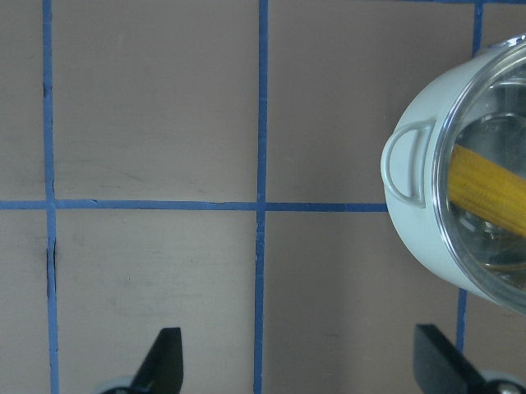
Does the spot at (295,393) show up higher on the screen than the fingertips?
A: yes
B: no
B
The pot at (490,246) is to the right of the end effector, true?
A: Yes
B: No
A
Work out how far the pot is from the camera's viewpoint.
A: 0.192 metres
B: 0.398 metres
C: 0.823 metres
B
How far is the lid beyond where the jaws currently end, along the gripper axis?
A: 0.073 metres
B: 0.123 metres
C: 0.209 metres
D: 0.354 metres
C
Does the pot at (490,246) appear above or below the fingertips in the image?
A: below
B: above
B
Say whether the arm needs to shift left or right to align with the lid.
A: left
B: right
B
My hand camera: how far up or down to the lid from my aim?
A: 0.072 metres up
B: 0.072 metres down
A
